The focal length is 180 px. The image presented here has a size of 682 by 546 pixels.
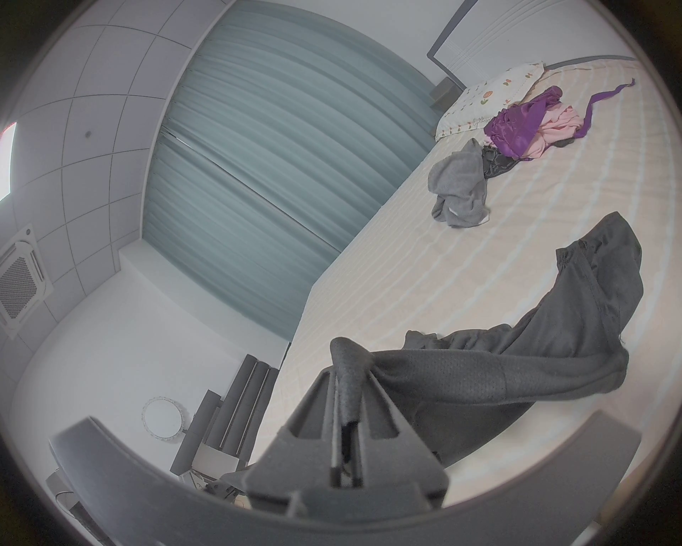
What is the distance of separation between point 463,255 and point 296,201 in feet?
4.99

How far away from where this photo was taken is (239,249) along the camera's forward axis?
1.87m

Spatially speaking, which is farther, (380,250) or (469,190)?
(380,250)

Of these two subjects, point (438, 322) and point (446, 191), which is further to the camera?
point (446, 191)

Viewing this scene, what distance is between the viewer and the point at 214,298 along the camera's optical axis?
2263 millimetres

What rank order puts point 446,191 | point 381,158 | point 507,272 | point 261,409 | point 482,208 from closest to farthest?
point 507,272 < point 482,208 < point 446,191 < point 381,158 < point 261,409

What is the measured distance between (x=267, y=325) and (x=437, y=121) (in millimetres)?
3057

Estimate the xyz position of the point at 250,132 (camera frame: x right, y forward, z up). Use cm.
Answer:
(-79.0, 126.4, 123.1)

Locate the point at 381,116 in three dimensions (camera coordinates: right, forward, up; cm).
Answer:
(32.2, 115.5, 123.9)

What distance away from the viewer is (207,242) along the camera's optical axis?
186.2 cm

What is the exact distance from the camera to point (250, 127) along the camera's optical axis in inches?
48.75

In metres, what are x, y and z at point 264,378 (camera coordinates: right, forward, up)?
(-0.974, 2.062, -1.336)

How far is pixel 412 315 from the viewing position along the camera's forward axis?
1.251 feet

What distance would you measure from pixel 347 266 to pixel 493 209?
2.594 feet

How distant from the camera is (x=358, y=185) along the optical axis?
145.9cm

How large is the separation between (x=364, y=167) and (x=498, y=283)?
144.5cm

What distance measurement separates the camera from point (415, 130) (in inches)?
47.40

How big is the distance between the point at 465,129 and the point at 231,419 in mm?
3012

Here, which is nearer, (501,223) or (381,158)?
(501,223)

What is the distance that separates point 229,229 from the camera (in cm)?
175.6

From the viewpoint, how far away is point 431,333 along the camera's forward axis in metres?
0.30

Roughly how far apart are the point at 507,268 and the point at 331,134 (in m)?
1.55

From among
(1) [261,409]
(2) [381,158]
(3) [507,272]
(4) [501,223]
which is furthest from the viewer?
(1) [261,409]
